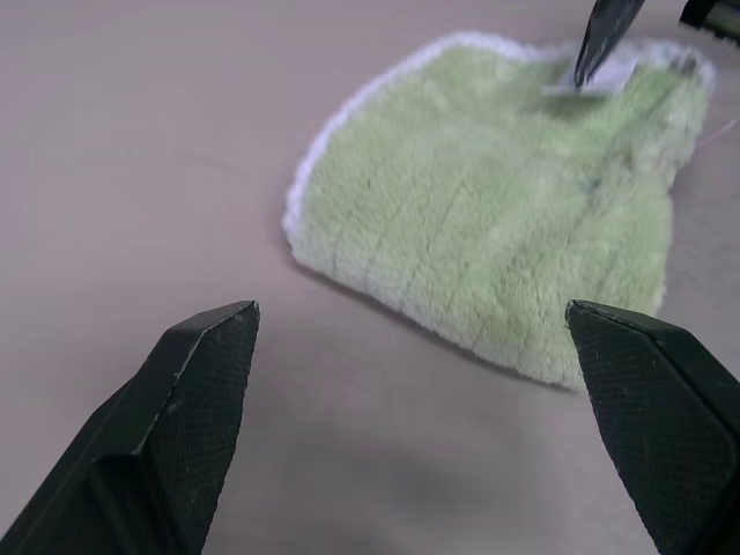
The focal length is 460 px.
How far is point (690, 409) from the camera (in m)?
0.06
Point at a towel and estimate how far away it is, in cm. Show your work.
Location: (510, 220)
Edge pixels: (314, 141), (671, 227)
Size in pixels = √((671 - 314)² + (227 - 141)²) = 367 px
True size ≈ 12.4 cm
Depth = focal length · true size / size in pixels = 460 · 12.4 / 367 = 15.5 cm
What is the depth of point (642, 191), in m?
0.15
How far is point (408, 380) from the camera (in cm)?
13.7
